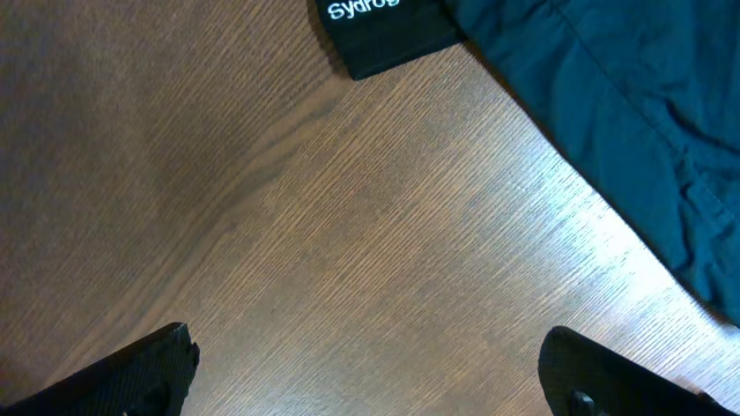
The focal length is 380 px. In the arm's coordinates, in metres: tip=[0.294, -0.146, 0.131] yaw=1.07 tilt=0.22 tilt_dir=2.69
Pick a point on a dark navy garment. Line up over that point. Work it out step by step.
Dark navy garment: at (618, 67)
Where the gripper would land: (370, 215)
Gap right in the picture ≈ 0.140 m
Gap up in the picture ≈ 0.089 m
Picture right, in the arm's axes = (cos(yaw), sin(yaw)) = (cos(1.07), sin(1.07)) = (0.480, 0.877)
Picture up, in the arm's axes = (-sin(yaw), cos(yaw)) = (-0.877, 0.480)
Move = gap right · picture right + gap up · picture up = 0.140 · (0.480, 0.877) + 0.089 · (-0.877, 0.480) = (-0.011, 0.166) m
Target = tip + move = (0.294, -0.146) + (-0.011, 0.166) = (0.283, 0.020) m
Length of the move = √((-0.011)² + 0.166²) = 0.166 m
Lined up to begin with (within 0.02 m)? 0.166 ≥ 0.02, so no
